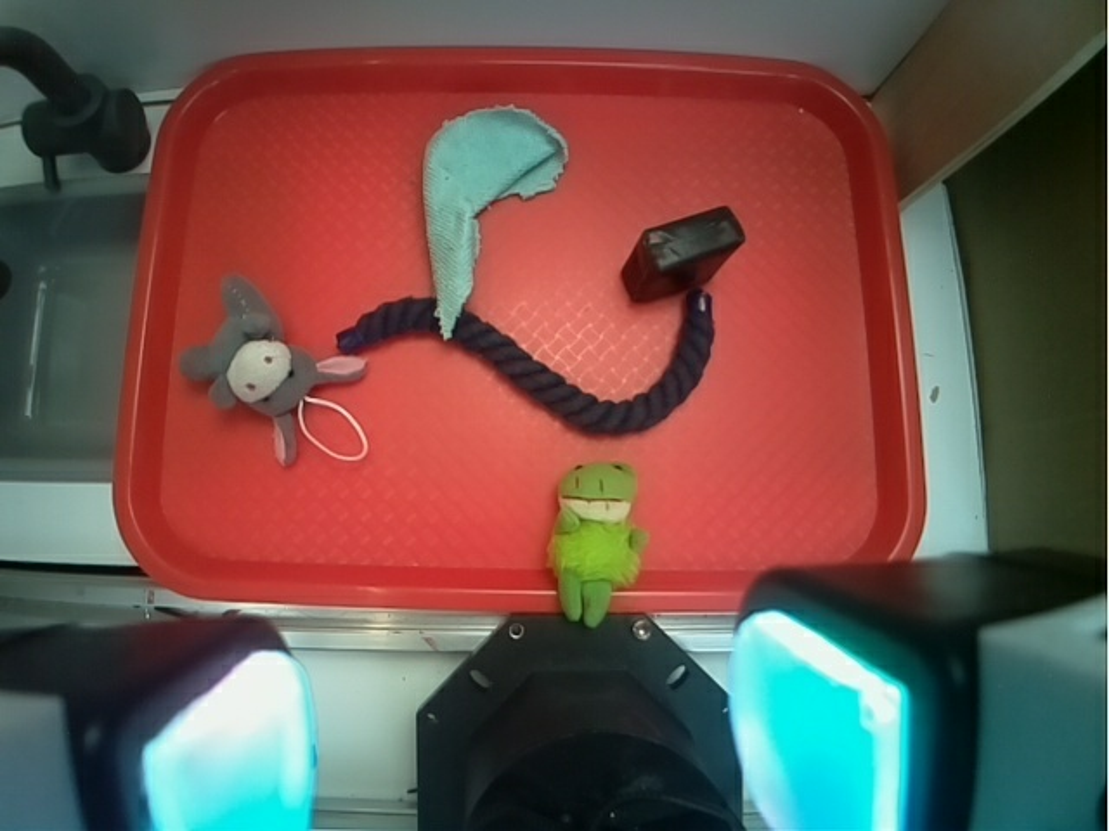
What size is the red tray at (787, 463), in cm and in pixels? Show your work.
True size ≈ 40.7 cm
Edges: (130, 330), (908, 330)
Size in the image = 908 - 130 = 778 px
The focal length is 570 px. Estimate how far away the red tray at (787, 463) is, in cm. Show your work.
Distance from the camera = focal length · true size / size in the image = 570 · 40.7 / 778 = 29.8 cm
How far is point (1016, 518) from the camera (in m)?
0.28
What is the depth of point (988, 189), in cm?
28.8
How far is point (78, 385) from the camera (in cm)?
30.6
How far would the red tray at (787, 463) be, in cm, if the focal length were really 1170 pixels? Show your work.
Distance from the camera = focal length · true size / size in the image = 1170 · 40.7 / 778 = 61.2 cm
